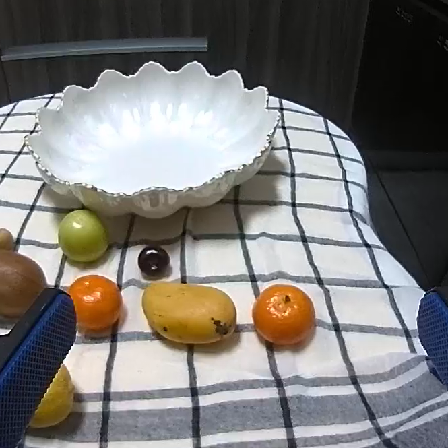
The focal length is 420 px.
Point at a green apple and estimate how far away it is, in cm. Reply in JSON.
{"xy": [84, 238], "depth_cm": 34.3}
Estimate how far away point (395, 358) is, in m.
0.279
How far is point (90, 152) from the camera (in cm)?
48.9
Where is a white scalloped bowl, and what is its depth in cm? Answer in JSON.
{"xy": [159, 141], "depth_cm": 52.6}
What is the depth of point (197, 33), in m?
1.004
